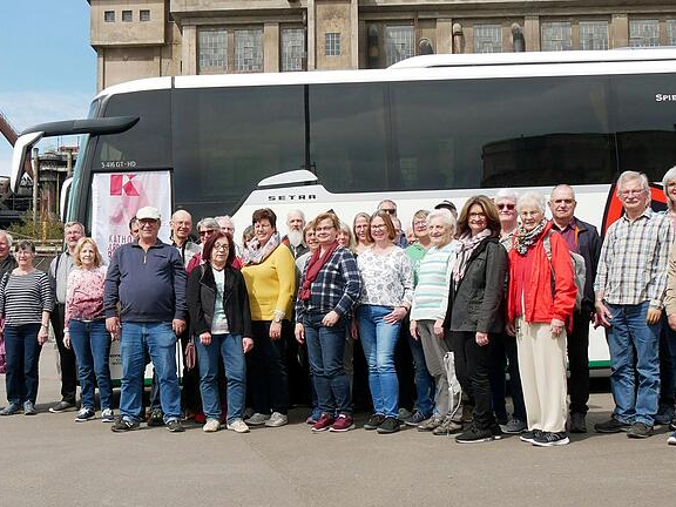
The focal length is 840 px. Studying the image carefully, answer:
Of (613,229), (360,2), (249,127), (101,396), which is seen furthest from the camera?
(360,2)

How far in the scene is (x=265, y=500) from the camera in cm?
496

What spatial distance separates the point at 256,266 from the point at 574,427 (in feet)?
10.3

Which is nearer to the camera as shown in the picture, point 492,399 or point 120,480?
point 120,480

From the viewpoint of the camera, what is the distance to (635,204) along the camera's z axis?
6672mm

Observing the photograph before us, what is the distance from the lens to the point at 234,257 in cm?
773

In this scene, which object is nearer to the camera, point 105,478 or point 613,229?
point 105,478

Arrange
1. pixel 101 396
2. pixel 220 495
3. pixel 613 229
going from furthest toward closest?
pixel 101 396
pixel 613 229
pixel 220 495

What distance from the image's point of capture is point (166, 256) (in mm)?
7642

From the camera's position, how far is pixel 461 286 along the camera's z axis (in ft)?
22.2

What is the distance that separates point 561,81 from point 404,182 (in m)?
2.28

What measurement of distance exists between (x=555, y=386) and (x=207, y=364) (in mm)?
3076

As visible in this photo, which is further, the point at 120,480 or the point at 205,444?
the point at 205,444

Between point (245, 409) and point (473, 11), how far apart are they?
145 ft

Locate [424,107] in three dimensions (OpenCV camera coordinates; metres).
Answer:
(1.03, -1.75, 10.06)

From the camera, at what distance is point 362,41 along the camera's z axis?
1864 inches

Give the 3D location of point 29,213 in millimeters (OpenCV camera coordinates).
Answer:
(-23826, -3132, 65327)

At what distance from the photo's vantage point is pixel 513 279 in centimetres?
660

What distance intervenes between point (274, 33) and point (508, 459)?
44.1 meters

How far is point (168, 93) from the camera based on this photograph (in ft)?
32.6

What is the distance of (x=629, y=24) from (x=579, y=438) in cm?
4536

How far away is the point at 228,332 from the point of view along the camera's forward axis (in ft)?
24.8

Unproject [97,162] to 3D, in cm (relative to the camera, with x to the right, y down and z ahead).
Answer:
(-274, -104, 964)
